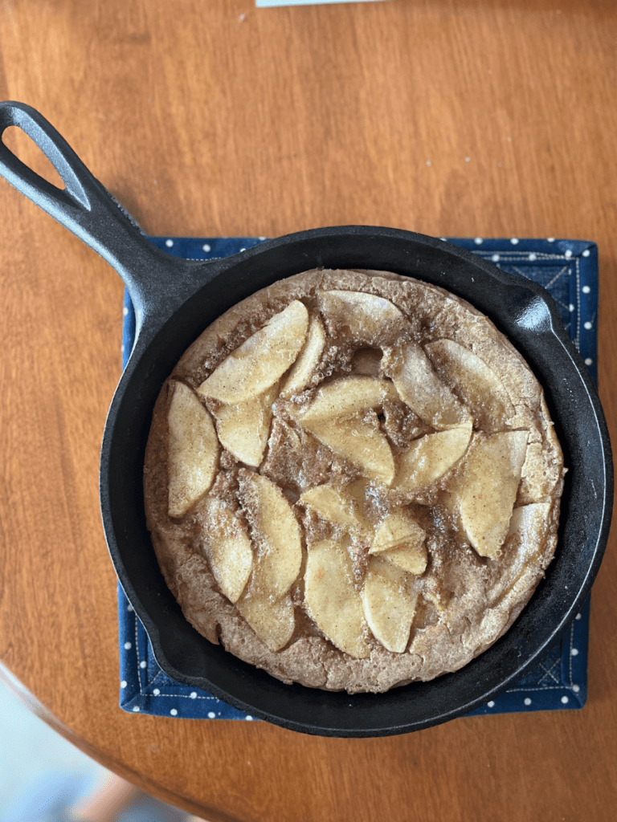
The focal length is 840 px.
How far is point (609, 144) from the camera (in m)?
0.395
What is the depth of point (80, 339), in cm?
38.8
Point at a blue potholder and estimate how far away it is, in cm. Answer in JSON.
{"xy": [565, 657], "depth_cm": 37.7}
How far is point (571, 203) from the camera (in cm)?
39.4
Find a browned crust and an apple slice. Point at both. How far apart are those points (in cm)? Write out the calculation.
Browned crust: pixel (463, 572), depth ≈ 34.5 cm
Apple slice: pixel (189, 449), depth ≈ 34.8 cm
Gap in the image plane ≈ 12.3 cm
Depth gap = 34.8 − 34.5 = 0.3 cm
Total distance = √(gap in the image plane² + depth gap²) = √(12.3² + 0.3²) = 12.3 cm
